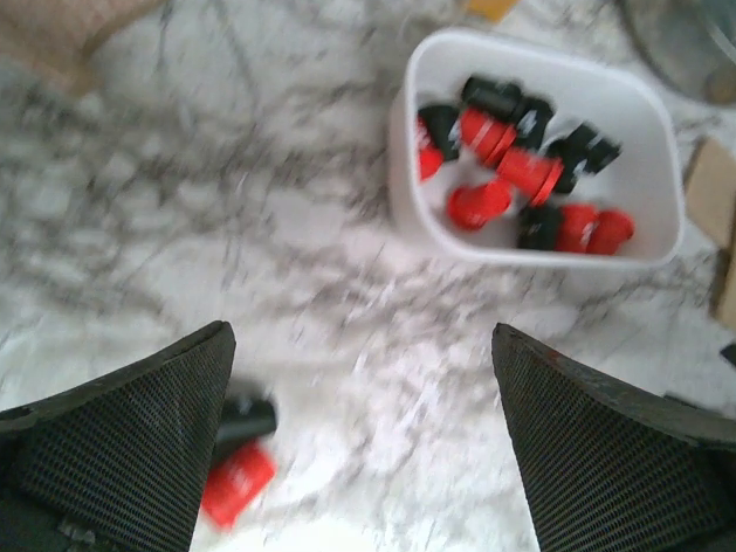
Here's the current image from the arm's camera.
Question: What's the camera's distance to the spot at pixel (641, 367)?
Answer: Around 41.2 centimeters.

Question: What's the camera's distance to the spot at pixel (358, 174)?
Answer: Around 34.3 centimeters.

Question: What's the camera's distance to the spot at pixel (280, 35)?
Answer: Around 34.0 centimeters.

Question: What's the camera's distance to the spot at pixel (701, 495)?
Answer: Around 5.9 centimeters.

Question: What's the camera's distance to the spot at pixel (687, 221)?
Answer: Around 46.7 centimeters.

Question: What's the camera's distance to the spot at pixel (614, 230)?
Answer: Around 38.5 centimeters.

